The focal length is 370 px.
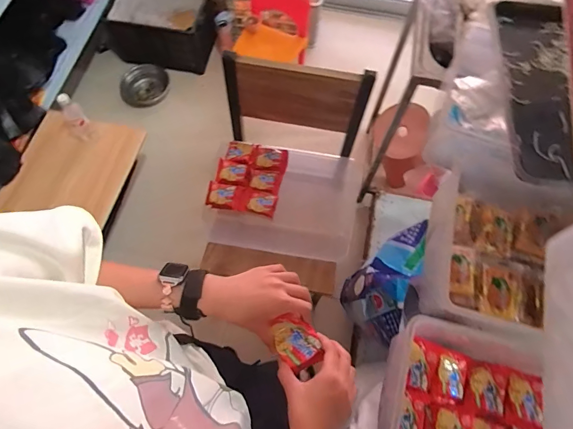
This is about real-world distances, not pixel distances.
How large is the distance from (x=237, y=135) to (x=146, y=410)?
849 millimetres

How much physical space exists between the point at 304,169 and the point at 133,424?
0.976 meters

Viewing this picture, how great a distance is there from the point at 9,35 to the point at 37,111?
28.3 centimetres

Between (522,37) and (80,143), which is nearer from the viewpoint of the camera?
(522,37)

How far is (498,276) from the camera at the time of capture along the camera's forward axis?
2.088 ft

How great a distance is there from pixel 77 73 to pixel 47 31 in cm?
17.3

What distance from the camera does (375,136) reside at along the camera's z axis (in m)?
1.567

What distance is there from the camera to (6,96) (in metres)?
1.342

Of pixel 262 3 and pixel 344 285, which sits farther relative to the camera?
pixel 262 3

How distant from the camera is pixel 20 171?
132.4cm

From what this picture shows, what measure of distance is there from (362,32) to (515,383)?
1770 millimetres

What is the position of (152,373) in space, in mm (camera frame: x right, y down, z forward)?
(-127, 151, 354)

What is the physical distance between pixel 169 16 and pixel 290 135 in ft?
2.685

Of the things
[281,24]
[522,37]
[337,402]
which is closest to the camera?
[337,402]

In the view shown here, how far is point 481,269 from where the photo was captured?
0.641 metres

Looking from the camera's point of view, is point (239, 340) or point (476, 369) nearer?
point (476, 369)

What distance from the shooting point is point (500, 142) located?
2.331 feet

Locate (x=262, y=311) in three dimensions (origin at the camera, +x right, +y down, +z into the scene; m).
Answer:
(-0.031, 0.127, 0.485)

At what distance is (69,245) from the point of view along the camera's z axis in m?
0.403

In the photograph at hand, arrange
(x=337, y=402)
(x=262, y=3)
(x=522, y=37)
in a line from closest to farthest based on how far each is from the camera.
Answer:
(x=337, y=402)
(x=522, y=37)
(x=262, y=3)

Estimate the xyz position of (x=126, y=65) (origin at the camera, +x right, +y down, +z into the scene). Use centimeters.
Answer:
(-76.1, -71.0, 177.1)

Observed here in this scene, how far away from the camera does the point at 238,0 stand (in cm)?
171.1

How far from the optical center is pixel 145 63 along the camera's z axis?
1.761 meters
